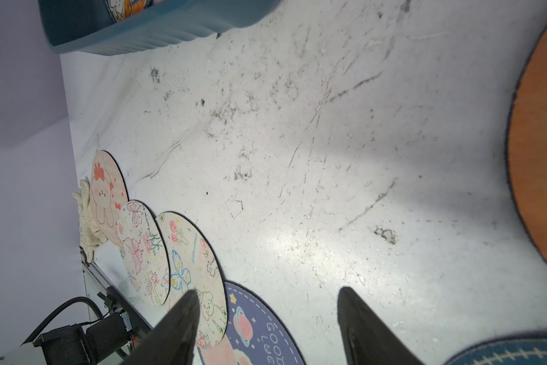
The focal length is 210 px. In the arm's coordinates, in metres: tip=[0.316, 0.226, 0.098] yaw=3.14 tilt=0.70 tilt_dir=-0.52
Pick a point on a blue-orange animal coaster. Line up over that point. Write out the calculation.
Blue-orange animal coaster: at (256, 345)
Spot straight below the gripper: (331, 239)
Gap right in the image: about -0.075 m
Gap up in the image: about -0.129 m
Image right, in the arm's axes = (cos(yaw), sin(yaw)) = (cos(3.14), sin(3.14)) = (-1.000, 0.002)
Image up, in the arm's axes = (-sin(yaw), cos(yaw)) = (-0.002, -1.000)
Move = gap right * image right + gap up * image up = -0.075 * (-1.000, 0.002) + (-0.129) * (-0.002, -1.000) = (0.075, 0.129) m
Goal = tip + move = (0.316, 0.226) + (0.075, 0.129) = (0.391, 0.355) m
Length of the move = sqrt(0.075^2 + 0.129^2) = 0.149 m
Lined up before the move (within 0.02 m)? 0.149 >= 0.02, so no
